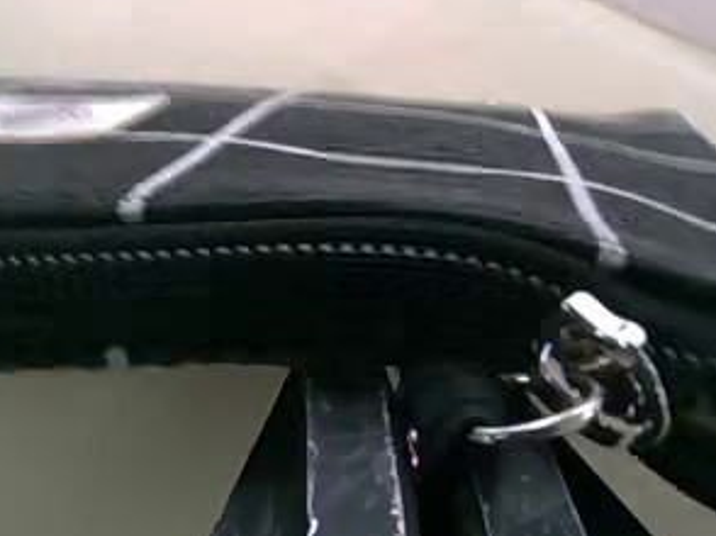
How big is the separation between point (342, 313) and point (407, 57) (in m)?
0.13

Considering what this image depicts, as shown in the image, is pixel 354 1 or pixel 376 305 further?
pixel 354 1

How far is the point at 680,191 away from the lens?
0.10 meters

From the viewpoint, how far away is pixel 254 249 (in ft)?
0.25

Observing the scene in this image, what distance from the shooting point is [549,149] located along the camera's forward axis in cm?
10.9

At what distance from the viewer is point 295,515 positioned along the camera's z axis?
6.4cm

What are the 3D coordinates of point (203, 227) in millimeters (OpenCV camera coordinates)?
(-12, -3, 76)

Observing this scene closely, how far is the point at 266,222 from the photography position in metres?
0.08

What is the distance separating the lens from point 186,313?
77 millimetres

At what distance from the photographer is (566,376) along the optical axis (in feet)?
0.25

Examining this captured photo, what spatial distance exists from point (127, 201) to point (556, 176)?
0.04m

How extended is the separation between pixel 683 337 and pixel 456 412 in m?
0.02

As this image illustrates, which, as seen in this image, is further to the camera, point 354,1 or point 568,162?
point 354,1

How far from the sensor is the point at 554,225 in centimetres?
7.9

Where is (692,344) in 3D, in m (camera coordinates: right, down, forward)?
(0.026, 0.006, 0.075)

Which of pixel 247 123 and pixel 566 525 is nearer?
pixel 566 525

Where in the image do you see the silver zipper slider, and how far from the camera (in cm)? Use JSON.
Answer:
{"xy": [595, 366], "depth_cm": 7.5}
